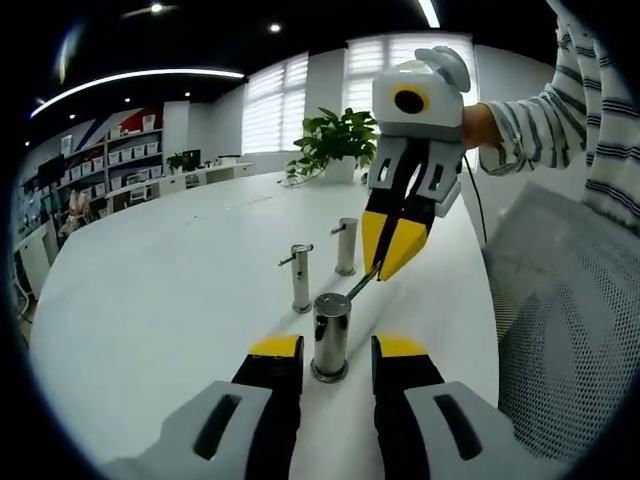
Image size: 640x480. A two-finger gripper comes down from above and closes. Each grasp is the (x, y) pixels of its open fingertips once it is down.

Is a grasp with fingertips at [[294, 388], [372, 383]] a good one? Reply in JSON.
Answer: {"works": false, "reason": "misses"}

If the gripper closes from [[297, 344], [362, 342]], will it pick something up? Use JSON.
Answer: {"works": true}

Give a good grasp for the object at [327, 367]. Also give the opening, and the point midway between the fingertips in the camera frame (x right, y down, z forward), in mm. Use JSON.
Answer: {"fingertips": [[300, 326], [362, 354]], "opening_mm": 43, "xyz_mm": [-2, 58, 118]}

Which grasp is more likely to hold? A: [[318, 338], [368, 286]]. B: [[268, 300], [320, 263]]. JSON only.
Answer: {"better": "B", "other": "misses"}

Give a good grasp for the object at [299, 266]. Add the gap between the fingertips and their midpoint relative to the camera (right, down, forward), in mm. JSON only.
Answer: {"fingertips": [[284, 267], [315, 295]], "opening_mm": 51, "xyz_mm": [-30, 30, 177]}

